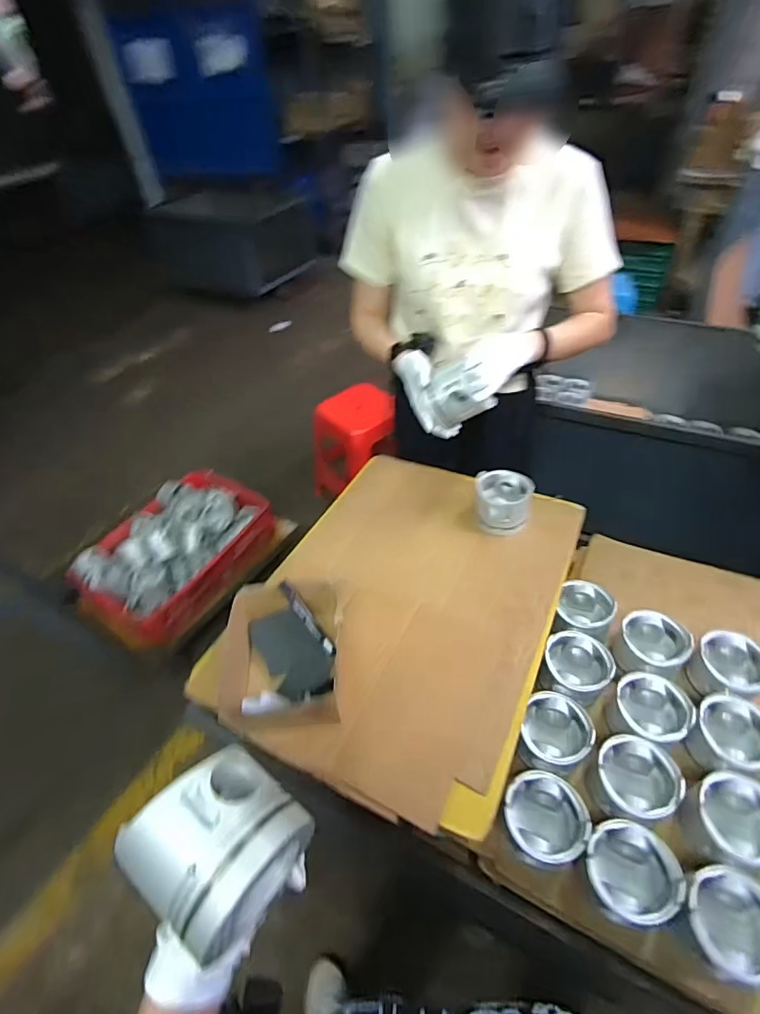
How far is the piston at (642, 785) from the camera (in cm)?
69.0
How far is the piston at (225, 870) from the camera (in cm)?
34.9
